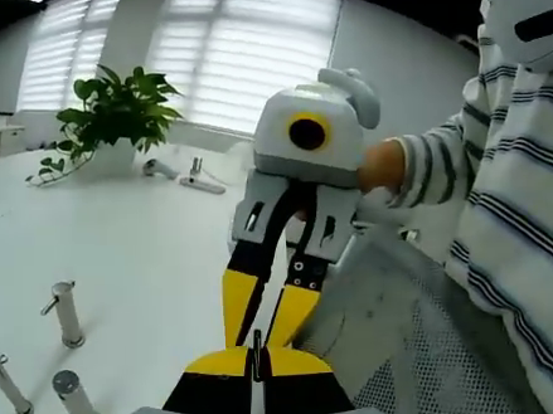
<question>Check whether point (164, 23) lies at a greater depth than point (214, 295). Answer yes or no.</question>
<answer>yes</answer>
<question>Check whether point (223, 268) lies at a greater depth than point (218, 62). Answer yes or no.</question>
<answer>no</answer>
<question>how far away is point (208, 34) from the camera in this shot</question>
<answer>2.08 m</answer>
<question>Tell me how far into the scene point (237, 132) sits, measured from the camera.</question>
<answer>2.30 m</answer>
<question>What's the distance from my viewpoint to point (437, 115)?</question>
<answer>2.11 m</answer>
